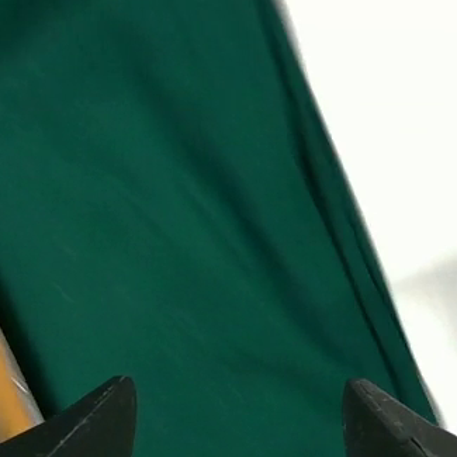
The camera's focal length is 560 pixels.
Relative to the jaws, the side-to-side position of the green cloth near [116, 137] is 0.06 meters left.
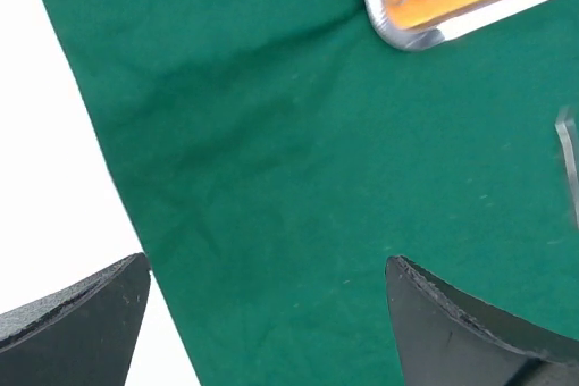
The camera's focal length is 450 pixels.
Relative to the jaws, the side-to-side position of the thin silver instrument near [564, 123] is 0.24 meters right.
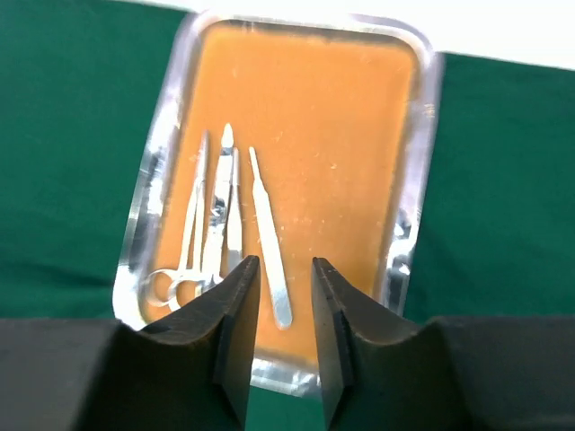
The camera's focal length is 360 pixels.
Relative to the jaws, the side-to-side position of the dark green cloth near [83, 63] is 0.16 meters left.
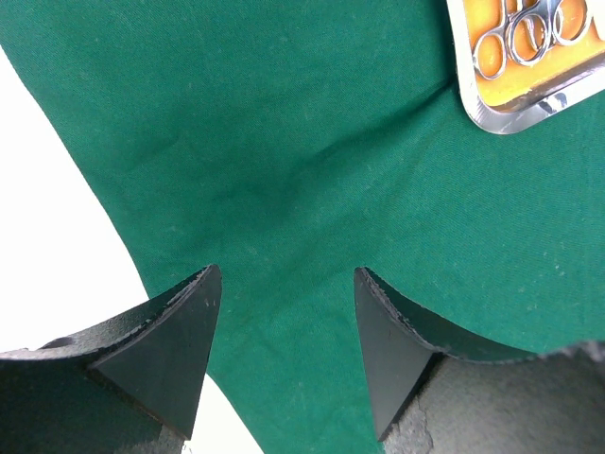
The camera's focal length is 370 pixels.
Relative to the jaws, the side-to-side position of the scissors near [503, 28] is 0.11 meters right.
